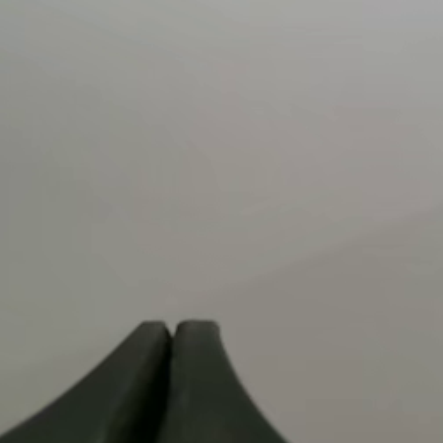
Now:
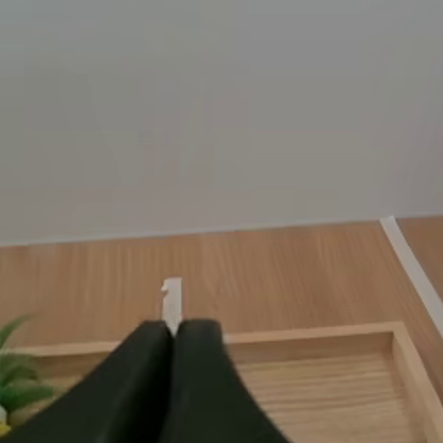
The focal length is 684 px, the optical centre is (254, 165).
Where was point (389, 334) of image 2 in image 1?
out of view
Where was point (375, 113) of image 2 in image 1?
out of view
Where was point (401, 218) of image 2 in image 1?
out of view
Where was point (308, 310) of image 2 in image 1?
out of view
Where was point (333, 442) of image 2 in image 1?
out of view
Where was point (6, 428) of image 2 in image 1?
out of view
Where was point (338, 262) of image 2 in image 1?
out of view
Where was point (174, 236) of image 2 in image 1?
out of view
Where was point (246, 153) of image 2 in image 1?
out of view
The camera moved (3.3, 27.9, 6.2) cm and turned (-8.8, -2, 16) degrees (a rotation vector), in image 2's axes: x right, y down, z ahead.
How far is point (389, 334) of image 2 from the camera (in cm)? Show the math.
In image 1: out of view, so can't triangulate
Depth ≈ 37.2 cm
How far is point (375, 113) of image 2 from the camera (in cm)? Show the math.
In image 1: out of view, so can't triangulate
Depth ≈ 49.1 cm
